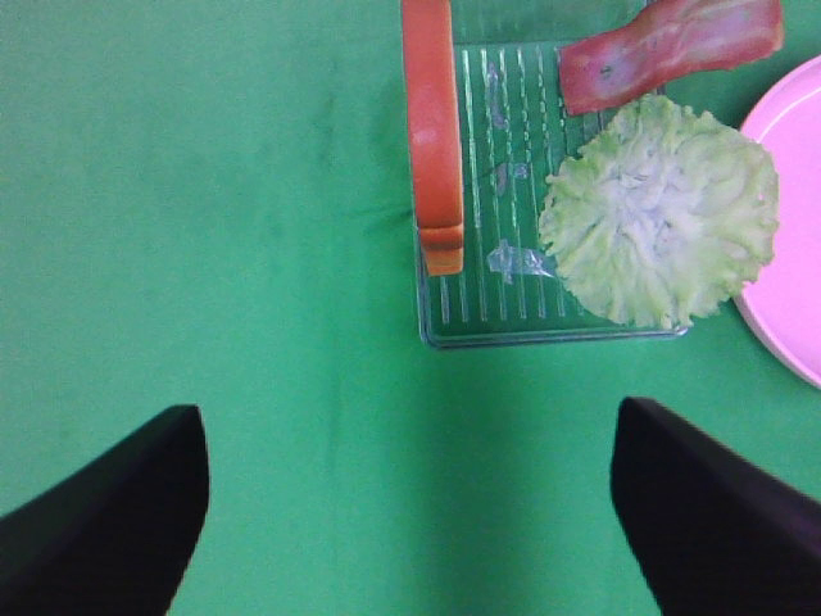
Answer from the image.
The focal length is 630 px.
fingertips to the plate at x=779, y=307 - 313 mm
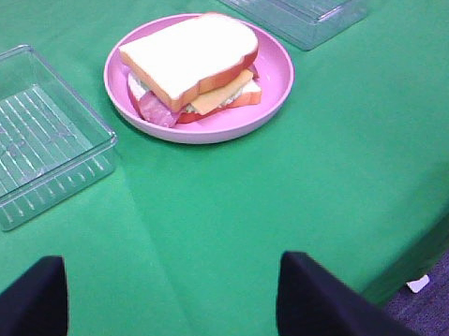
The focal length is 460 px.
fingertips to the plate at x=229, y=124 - 385 mm
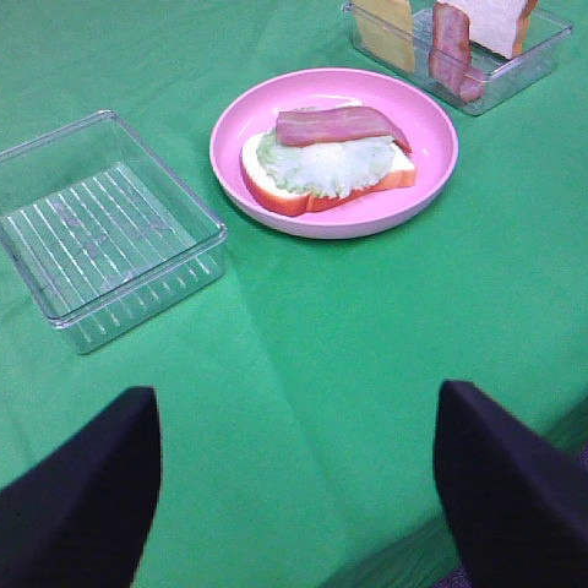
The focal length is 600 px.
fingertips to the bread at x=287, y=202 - 376 mm
